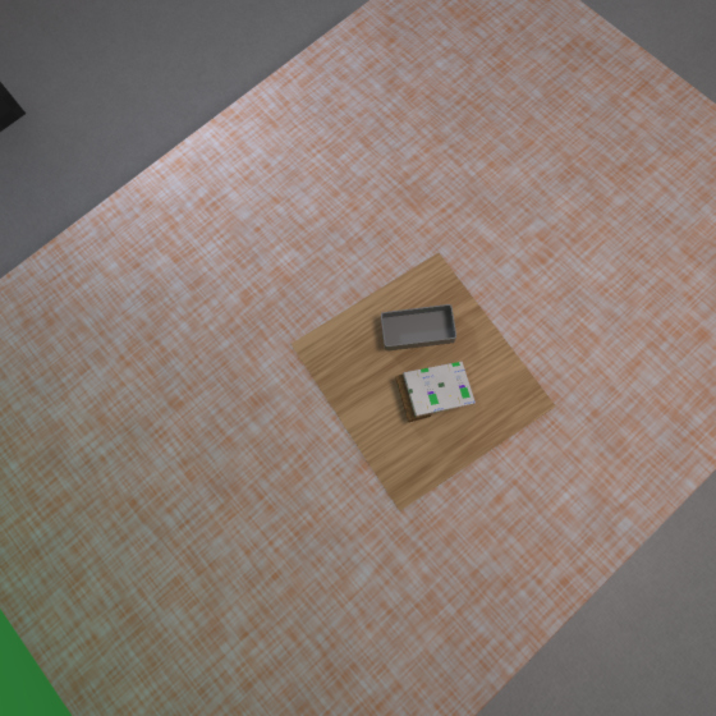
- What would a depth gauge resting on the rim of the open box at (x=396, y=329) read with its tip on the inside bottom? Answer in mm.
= 20
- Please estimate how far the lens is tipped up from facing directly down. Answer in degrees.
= 17
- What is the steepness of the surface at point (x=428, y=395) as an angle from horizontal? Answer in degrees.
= 14
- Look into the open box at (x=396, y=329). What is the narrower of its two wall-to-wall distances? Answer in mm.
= 52
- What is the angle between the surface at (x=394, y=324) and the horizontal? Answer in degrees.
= 2
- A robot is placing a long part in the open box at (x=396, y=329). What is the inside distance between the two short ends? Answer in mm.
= 104
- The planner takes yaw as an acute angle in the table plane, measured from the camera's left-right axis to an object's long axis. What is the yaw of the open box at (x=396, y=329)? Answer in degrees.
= 6
